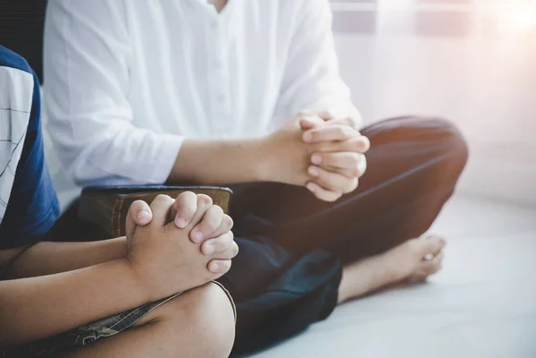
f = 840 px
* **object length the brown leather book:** 7.9 inches
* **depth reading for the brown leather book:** 42.6 inches
